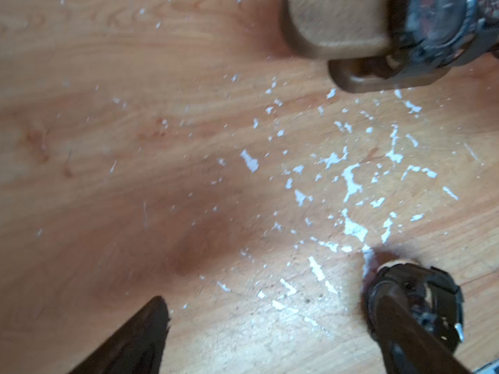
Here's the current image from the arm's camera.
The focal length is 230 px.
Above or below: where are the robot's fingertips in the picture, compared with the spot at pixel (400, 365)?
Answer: Above.
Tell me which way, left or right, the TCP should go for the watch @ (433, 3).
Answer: Right.
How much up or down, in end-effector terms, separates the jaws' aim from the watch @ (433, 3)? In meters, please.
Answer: Up by 0.112 metres.
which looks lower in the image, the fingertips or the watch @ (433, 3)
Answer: The fingertips.
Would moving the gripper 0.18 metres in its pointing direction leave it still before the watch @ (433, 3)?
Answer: No.
